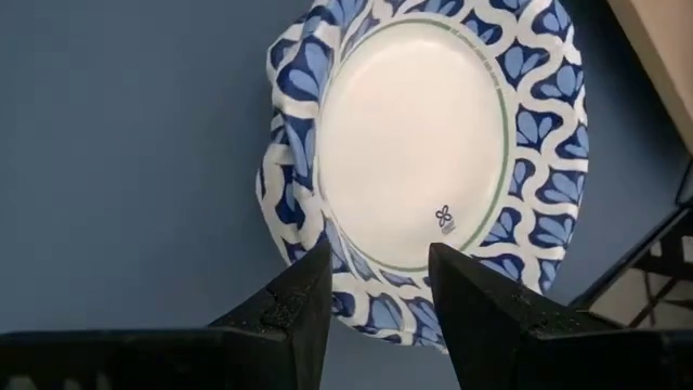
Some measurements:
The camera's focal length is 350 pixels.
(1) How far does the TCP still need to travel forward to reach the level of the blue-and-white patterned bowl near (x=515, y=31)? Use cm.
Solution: about 9 cm
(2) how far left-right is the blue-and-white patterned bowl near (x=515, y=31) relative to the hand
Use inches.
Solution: right: 3 in
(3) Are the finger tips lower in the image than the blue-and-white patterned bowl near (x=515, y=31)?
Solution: yes
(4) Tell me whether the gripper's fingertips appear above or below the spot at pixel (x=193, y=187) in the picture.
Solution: below
